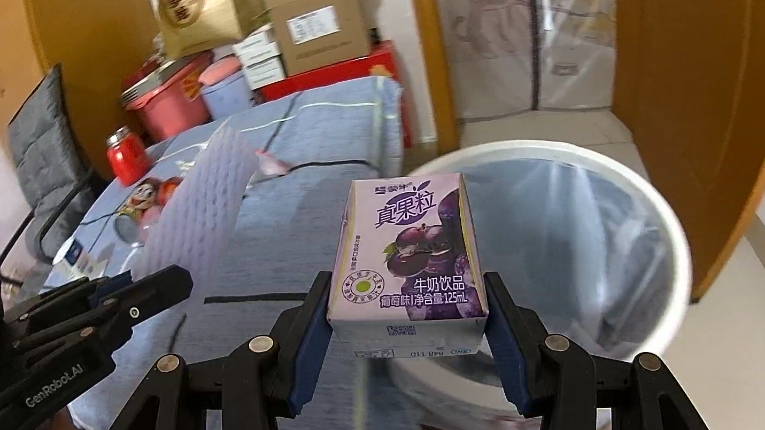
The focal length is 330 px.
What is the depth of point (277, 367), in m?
0.070
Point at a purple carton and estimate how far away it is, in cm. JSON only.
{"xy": [406, 286], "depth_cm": 10.3}
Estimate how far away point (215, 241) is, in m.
0.159
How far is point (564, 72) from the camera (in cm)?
123.4
